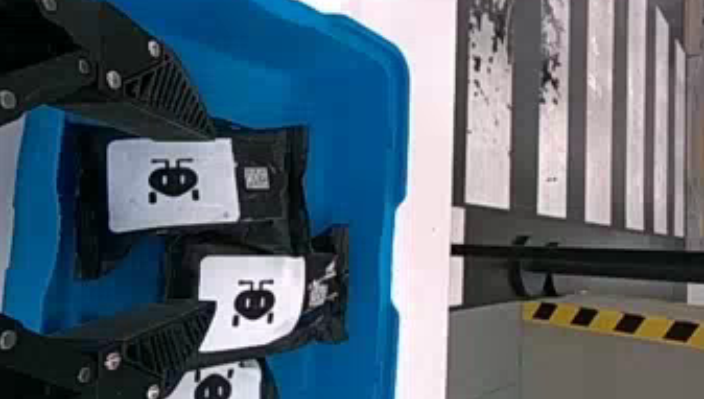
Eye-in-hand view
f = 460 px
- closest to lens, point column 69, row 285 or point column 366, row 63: point column 69, row 285
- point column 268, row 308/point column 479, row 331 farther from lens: point column 479, row 331
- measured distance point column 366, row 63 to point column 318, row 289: 17.3 centimetres
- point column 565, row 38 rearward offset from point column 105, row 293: 248.6 centimetres
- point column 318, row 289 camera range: 30.5 centimetres
